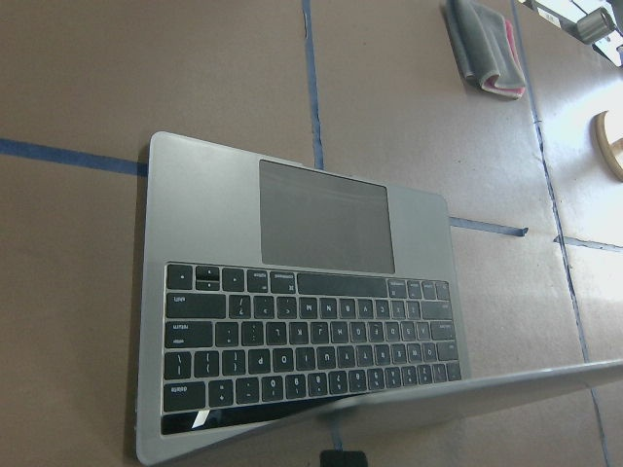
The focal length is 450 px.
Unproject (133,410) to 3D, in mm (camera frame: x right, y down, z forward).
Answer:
(-108, 106, 275)

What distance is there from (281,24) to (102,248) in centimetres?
26.8

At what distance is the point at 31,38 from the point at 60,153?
0.266 feet

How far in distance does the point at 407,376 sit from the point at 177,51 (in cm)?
32.7

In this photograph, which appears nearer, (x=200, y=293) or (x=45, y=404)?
(x=45, y=404)

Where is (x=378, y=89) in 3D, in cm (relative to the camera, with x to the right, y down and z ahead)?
(7.0, -15.5, 47.7)

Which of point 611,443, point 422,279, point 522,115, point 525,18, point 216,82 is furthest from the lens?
point 525,18

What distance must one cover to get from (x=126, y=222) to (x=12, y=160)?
0.242 feet

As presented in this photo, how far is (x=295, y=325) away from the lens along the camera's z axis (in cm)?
34.2

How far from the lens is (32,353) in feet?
0.83

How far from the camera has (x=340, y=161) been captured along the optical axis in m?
0.42

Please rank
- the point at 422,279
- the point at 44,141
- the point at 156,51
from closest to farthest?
the point at 44,141, the point at 156,51, the point at 422,279

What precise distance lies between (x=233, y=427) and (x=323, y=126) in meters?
0.27

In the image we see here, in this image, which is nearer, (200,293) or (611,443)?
(200,293)

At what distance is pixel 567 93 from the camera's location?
74.0 centimetres

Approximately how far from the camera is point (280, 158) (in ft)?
1.26

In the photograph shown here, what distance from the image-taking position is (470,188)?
1.723ft

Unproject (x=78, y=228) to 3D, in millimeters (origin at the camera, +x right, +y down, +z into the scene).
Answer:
(-146, -5, 282)

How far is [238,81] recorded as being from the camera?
0.38 meters

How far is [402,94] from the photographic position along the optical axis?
0.50 meters

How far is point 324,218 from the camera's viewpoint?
0.39m

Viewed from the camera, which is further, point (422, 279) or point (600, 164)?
point (600, 164)

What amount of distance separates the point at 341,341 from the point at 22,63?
0.29 meters
